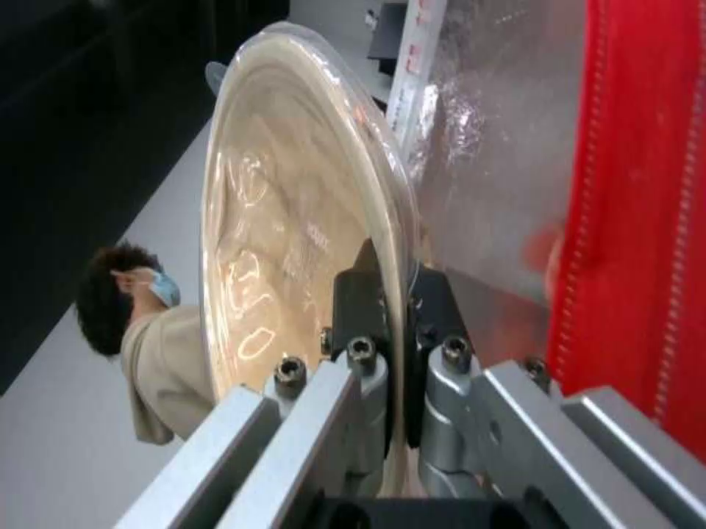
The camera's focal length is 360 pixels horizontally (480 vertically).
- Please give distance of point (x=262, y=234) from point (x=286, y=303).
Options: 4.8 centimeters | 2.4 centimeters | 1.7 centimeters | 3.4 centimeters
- 3.4 centimeters
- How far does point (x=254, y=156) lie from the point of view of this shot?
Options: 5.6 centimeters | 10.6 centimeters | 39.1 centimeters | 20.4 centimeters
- 20.4 centimeters
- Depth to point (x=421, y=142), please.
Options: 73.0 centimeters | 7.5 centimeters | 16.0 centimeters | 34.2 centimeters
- 34.2 centimeters
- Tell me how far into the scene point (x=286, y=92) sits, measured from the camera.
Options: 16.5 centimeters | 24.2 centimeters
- 16.5 centimeters
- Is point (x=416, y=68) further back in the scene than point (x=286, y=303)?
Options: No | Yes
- Yes
